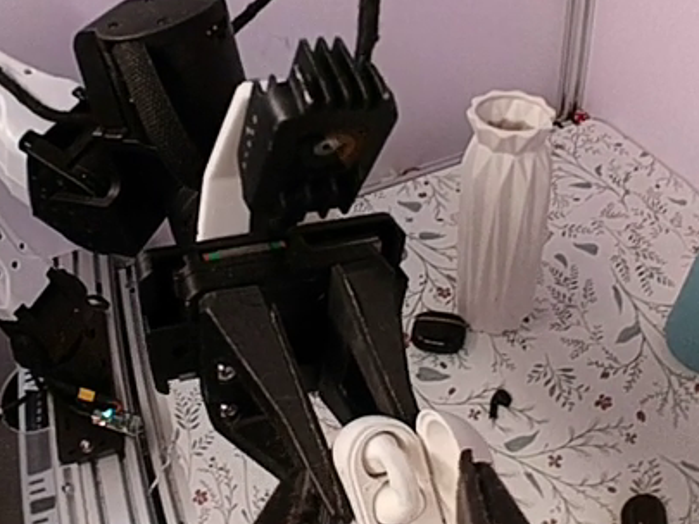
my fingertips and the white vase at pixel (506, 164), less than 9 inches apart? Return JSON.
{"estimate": false}
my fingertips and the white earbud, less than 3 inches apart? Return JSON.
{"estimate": true}
